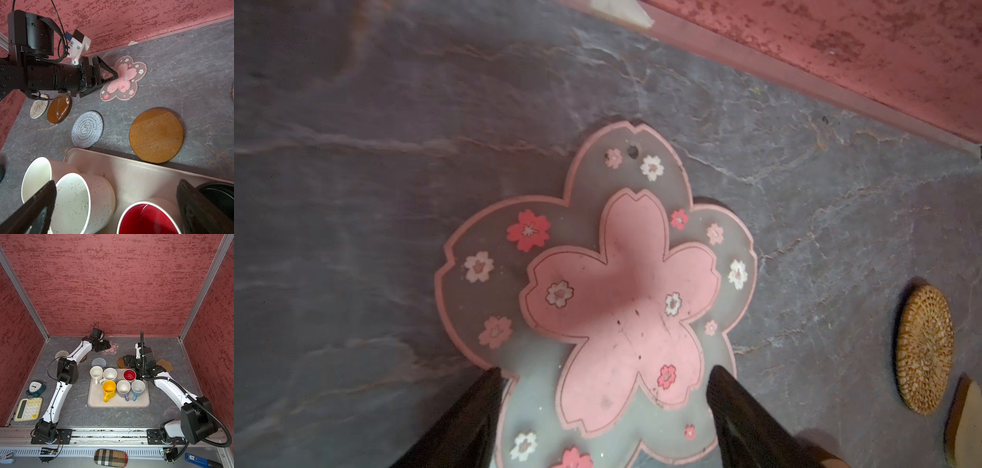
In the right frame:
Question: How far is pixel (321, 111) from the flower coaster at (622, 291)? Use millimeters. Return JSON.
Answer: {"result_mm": 119}

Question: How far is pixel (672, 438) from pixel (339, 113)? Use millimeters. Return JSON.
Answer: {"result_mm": 180}

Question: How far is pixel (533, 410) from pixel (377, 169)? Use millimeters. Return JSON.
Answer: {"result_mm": 98}

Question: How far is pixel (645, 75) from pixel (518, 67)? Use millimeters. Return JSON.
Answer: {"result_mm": 60}

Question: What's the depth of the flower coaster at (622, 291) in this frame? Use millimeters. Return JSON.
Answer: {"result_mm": 119}

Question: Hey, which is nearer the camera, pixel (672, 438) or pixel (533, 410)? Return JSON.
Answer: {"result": "pixel (533, 410)"}

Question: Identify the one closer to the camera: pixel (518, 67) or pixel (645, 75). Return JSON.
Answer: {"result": "pixel (518, 67)"}

